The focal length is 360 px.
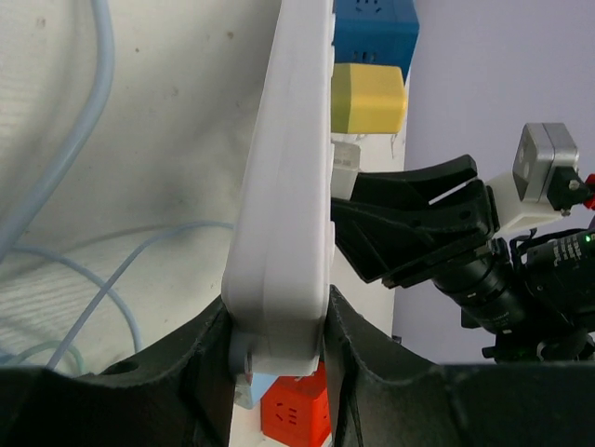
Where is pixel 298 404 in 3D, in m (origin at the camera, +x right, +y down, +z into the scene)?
(-0.004, 0.160, 0.325)

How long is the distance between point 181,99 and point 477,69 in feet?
2.180

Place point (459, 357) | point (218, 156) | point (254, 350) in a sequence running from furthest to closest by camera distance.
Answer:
point (459, 357) → point (218, 156) → point (254, 350)

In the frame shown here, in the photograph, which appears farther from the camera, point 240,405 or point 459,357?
point 459,357

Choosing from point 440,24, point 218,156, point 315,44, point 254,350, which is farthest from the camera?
point 440,24

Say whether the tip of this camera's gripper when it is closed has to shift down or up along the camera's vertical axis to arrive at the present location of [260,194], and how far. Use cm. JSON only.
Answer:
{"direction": "up", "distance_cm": 3.5}

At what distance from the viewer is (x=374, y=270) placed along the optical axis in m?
0.281

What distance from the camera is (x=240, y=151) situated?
280 mm

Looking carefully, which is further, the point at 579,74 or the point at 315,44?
the point at 579,74

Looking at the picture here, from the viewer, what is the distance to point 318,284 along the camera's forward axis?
10.2cm

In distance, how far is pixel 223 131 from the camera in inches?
10.25

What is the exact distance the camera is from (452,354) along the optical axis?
0.795m

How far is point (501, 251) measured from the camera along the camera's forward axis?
11.13 inches

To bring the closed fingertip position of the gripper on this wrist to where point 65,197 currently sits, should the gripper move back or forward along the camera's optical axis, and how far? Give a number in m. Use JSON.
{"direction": "forward", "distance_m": 0.022}

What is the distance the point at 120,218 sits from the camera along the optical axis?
0.197 m

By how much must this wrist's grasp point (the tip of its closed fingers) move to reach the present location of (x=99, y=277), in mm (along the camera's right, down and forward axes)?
(-100, 2, 41)

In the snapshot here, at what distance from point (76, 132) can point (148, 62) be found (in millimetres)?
59

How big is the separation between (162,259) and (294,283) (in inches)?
5.93

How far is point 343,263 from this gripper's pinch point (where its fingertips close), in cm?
35.3

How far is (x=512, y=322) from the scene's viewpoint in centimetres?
29.8

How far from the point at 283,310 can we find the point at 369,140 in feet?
1.554

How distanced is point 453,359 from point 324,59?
80.6cm

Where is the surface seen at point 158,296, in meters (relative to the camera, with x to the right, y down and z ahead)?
(-0.091, 0.044, 0.226)

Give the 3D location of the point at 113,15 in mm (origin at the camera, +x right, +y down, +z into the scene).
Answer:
(-96, -107, 181)

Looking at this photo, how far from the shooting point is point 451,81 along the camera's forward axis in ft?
2.360

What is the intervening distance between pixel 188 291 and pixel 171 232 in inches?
1.79
